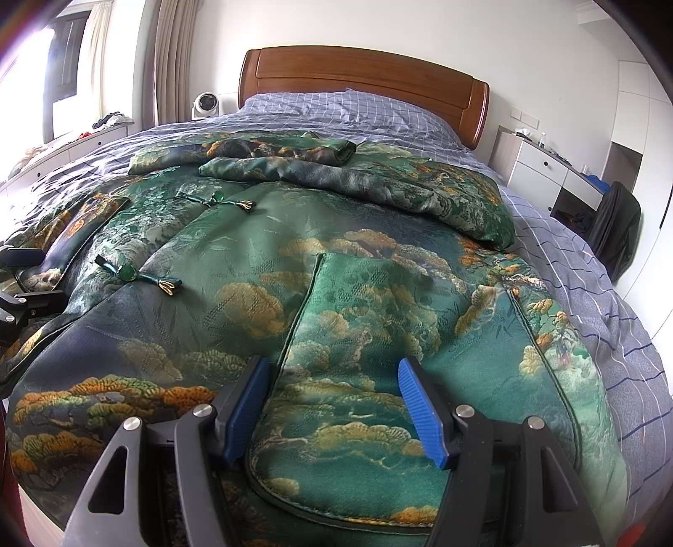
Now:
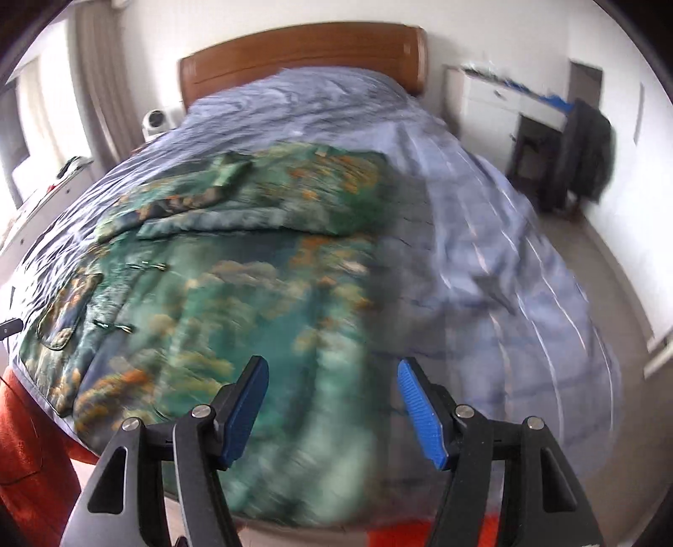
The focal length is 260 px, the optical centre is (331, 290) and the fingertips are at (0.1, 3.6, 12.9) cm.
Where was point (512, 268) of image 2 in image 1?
[617, 318]
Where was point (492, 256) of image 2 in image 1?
[604, 304]
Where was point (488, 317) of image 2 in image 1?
[615, 357]
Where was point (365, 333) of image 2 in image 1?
[588, 352]
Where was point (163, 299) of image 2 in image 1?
[255, 253]
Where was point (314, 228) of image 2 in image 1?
[469, 226]
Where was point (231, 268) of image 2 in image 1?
[384, 242]
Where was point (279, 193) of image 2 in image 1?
[413, 179]
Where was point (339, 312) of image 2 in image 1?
[548, 327]
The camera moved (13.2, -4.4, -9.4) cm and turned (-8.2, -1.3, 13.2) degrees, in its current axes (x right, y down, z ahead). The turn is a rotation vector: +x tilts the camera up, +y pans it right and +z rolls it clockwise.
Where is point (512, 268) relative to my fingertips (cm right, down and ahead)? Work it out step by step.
In image 1: (617, 318)
Lens distortion: too large to triangulate
Estimated depth ≈ 24.7 cm
Right of the camera ≈ 20.9 cm
Down from the camera ≈ -2.5 cm
From the fingertips = (right, down, depth) - fingertips = (20.9, -2.5, 24.7) - (0.1, 3.6, 12.9) = (20.8, -6.1, 11.8) cm
Between the fingers? no
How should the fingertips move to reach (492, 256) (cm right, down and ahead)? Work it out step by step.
In image 1: (604, 304)
Lens distortion: too large to triangulate
Estimated depth ≈ 26.6 cm
Right of the camera ≈ 19.3 cm
Down from the camera ≈ -4.0 cm
From the fingertips = (right, down, depth) - fingertips = (19.3, -4.0, 26.6) - (0.1, 3.6, 12.9) = (19.2, -7.6, 13.7) cm
Between the fingers? no
